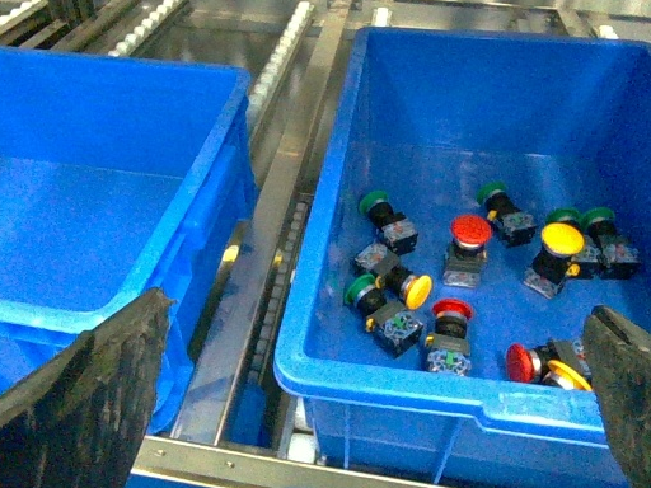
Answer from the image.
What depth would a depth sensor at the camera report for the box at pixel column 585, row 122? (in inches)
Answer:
about 26.9 inches
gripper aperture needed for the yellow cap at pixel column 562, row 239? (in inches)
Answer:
about 1.7 inches
